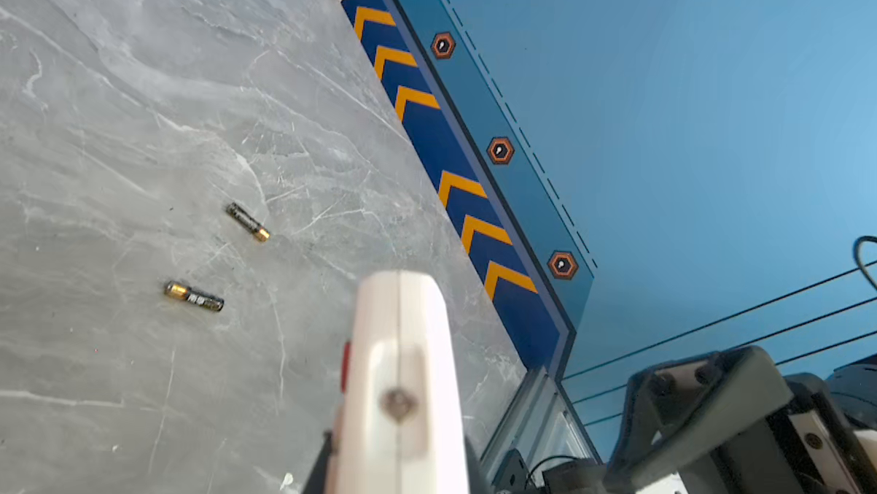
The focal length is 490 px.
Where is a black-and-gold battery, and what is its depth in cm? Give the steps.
Location: (178, 292)
Endpoints: (165, 286), (223, 306)
Size in the image = √((223 - 165)² + (306 - 286)²) = 61 px
Real size ≈ 4.4 cm
Depth = focal length · real size / size in the image = 490 · 4.4 / 61 = 35.3 cm
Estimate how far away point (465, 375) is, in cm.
61.0
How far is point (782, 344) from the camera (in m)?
0.645
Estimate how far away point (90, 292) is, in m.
0.317
